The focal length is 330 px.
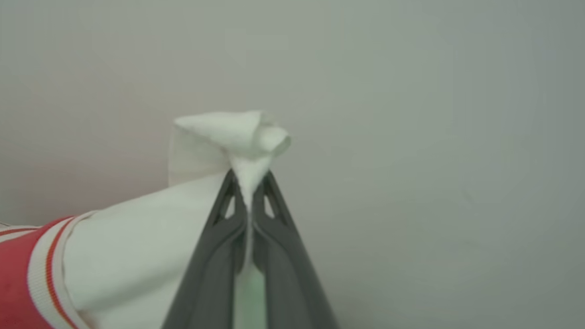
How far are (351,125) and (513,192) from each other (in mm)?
155

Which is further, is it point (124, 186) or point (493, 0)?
point (124, 186)

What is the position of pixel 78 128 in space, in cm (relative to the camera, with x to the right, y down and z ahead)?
(-19.9, -3.4, 27.5)

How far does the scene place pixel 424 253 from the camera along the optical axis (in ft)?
1.133

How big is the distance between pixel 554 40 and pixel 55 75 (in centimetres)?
38.1

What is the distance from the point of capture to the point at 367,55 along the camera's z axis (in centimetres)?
24.1

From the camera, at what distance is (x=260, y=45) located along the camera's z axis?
23.7cm

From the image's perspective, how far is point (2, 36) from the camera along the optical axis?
229 mm

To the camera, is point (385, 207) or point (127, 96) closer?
point (127, 96)

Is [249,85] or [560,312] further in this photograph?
[560,312]

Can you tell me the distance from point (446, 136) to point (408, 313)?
0.235 metres

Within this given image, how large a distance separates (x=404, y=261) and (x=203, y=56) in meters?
0.281

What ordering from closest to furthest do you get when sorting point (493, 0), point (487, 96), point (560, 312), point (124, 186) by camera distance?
point (493, 0), point (487, 96), point (124, 186), point (560, 312)

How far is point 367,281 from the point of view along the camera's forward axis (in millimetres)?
374

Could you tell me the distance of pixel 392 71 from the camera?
0.812ft

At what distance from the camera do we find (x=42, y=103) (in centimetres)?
26.2

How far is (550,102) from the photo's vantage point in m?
0.259

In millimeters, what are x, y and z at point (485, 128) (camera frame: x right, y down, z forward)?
(149, -28, 271)

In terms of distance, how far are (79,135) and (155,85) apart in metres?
0.101

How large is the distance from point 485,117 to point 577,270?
214mm

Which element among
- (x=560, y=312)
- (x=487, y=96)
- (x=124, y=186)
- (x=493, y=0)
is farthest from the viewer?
(x=560, y=312)

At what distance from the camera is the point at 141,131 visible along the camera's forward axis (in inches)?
10.85

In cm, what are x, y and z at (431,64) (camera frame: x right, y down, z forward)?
(9.8, -7.2, 24.4)
